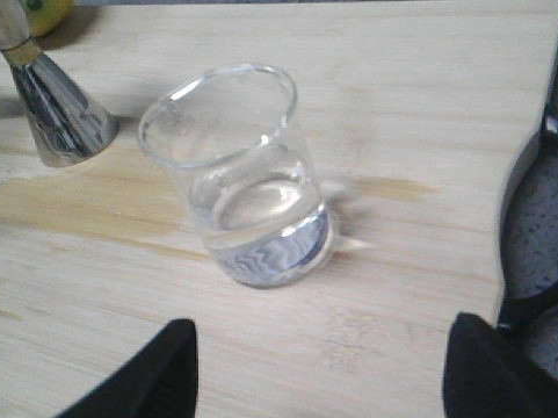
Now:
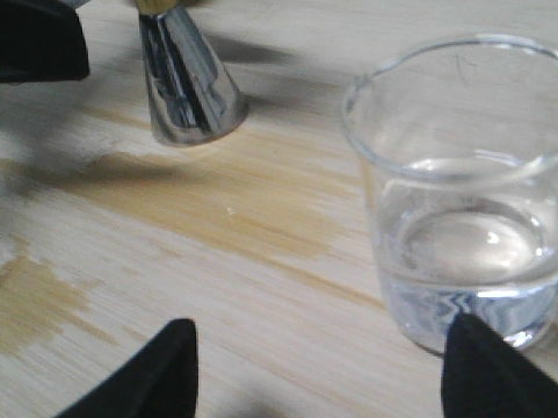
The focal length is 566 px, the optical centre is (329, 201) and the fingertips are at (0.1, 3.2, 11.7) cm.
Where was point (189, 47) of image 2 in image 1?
[57, 85]
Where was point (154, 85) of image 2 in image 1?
[34, 120]
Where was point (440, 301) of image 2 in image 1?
[244, 247]
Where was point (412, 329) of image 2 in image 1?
[230, 270]
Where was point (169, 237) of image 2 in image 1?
[58, 237]
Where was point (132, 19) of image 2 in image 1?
[8, 70]
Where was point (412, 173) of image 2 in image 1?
[199, 163]
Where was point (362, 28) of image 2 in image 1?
[212, 48]
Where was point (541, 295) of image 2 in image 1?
[308, 229]
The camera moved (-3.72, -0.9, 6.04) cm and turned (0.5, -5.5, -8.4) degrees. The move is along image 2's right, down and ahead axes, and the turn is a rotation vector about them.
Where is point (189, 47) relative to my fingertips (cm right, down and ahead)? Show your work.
Match in image 1: (57, 85)
Lens distortion: small
Corrected for the turn = (57, 85) rotated by (-0.5, 5.5, 8.4) degrees = (140, 61)
Disparity in x = 140 − 189 = -49 px
Pixels from centre = 140 − 329 = -189 px
Depth = (focal length × move right − pixels from centre × move ahead) / disparity = (566 × (-3.72) − (-189) × 6.04) / (-49) = (-2105.52 − (-1141.56)) / (-49) = -963.96 / (-49) = 19.7 cm
Right of the camera = (x − centre x) × depth / focal length = (189 − 329) × 19.7 / 566 = -4.9 cm
Down from the camera = (y − centre y) × depth / focal length = (47 − 201) × 19.7 / 566 = -5.4 cm
Offset = (right, down, depth) − fingertips = (-4.9, -5.4, 19.7) − (0.1, 3.2, 11.7) = (-5.0, -8.6, 8.0) cm
Would the fingertips close on that exact spot? no
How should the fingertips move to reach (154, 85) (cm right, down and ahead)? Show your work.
Match in image 1: (34, 120)
Lens distortion: small
Corrected for the turn = (34, 120) rotated by (-0.5, 5.5, 8.4) degrees = (114, 92)
Disparity in x = 114 − 154 = -40 px
Pixels from centre = 114 − 329 = -215 px
Depth = (focal length × move right − pixels from centre × move ahead) / disparity = (566 × (-3.72) − (-215) × 6.04) / (-40) = (-2105.52 − (-1298.6)) / (-40) = -806.92 / (-40) = 20.2 cm
Right of the camera = (x − centre x) × depth / focal length = (154 − 329) × 20.2 / 566 = -6.2 cm
Down from the camera = (y − centre y) × depth / focal length = (85 − 201) × 20.2 / 566 = -4.1 cm
Offset = (right, down, depth) − fingertips = (-6.2, -4.1, 20.2) − (0.1, 3.2, 11.7) = (-6.3, -7.3, 8.5) cm
Would the fingertips close on that exact spot? no
